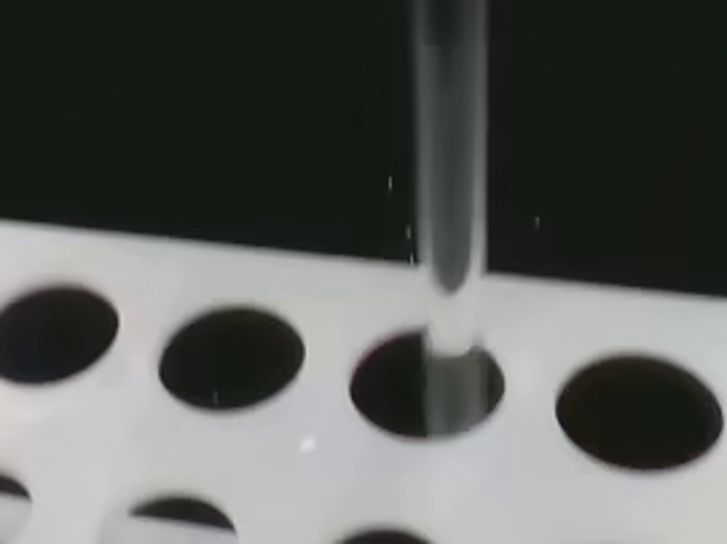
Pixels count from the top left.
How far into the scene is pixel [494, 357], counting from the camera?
approximately 0.236m
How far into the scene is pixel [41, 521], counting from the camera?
approximately 0.220m
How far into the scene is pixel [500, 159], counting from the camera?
approximately 0.389m
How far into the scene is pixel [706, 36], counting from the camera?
approximately 0.413m
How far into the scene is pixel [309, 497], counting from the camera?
approximately 0.221m
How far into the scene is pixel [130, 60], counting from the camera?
approximately 0.422m
